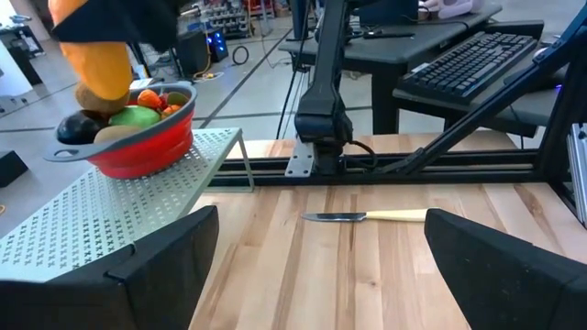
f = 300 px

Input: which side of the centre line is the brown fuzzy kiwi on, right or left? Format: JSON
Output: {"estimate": "left"}
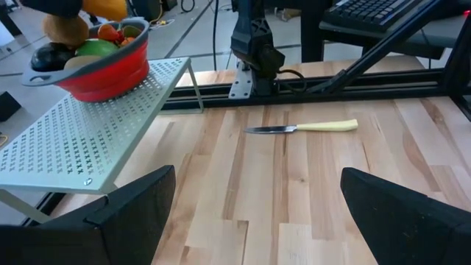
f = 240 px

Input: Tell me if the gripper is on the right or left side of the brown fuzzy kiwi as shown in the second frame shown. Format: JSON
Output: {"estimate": "right"}
